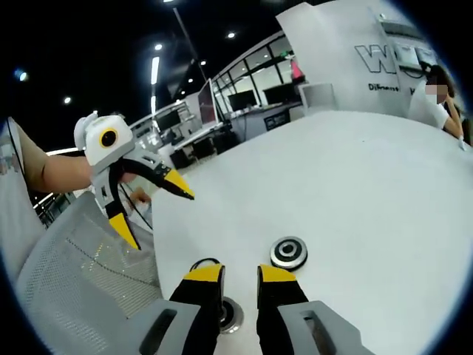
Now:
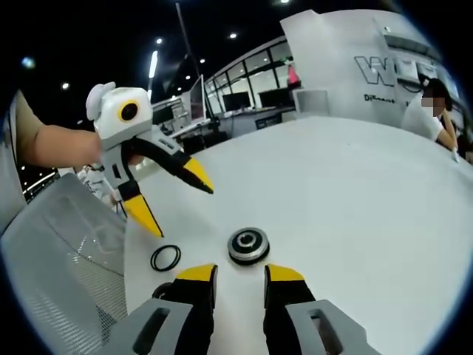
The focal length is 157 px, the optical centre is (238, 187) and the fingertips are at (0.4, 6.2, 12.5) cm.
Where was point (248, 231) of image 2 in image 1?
[289, 240]
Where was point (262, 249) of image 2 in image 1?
[302, 258]
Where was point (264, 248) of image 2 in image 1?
[303, 256]
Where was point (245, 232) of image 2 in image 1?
[286, 241]
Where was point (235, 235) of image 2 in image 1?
[276, 244]
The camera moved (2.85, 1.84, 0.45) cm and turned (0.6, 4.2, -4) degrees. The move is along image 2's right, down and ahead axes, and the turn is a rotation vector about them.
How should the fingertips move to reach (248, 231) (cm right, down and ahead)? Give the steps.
Same point in image 1: (289, 240)
Lens distortion: too large to triangulate
Depth ≈ 16.3 cm
Right of the camera = (x − centre x) × depth ÷ focal length = (248 − 238) × 16.3 ÷ 157 = 1.0 cm
Down from the camera = (y − centre y) × depth ÷ focal length = (231 − 187) × 16.3 ÷ 157 = 4.6 cm
From the fingertips = (right, down, depth) − fingertips = (1.0, 4.6, 16.3) − (0.4, 6.2, 12.5) = (0.6, -1.6, 3.8) cm
Is that point where the fingertips would close? no
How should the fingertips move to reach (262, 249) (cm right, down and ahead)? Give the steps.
Same point in image 1: (302, 258)
Lens distortion: too large to triangulate
Depth ≈ 14.0 cm
Right of the camera ≈ 2.3 cm
Down from the camera ≈ 5.9 cm
From the fingertips = (right, down, depth) − fingertips = (2.3, 5.9, 14.0) − (0.4, 6.2, 12.5) = (1.9, -0.3, 1.5) cm
Is that point where the fingertips would close? maybe
